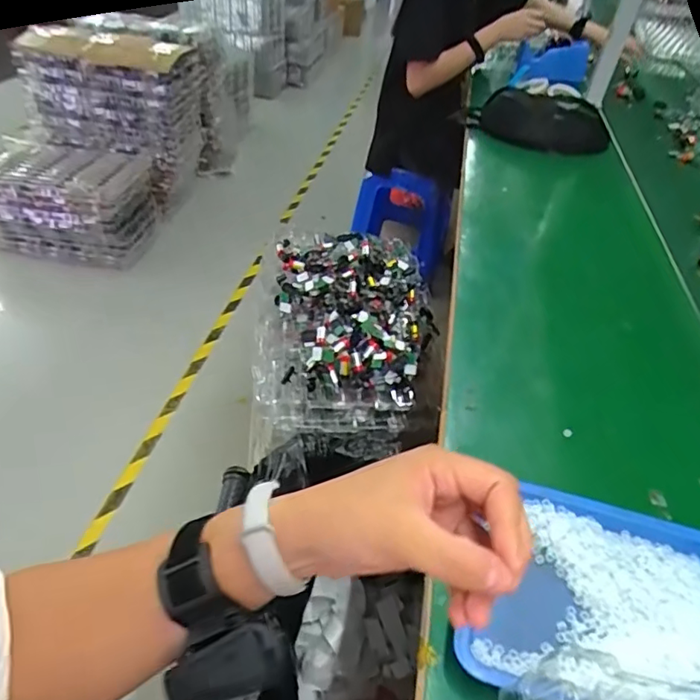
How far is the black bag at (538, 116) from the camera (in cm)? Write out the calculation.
Edge pixels: (468, 111), (608, 132)
True size ≈ 34.2 cm
Apparent size = √((608 - 468)² + (132 - 111)²) = 142 px
Focal length ≈ 550 px
Distance from the camera = focal length · true size / apparent size = 550 · 34.2 / 142 = 132.5 cm
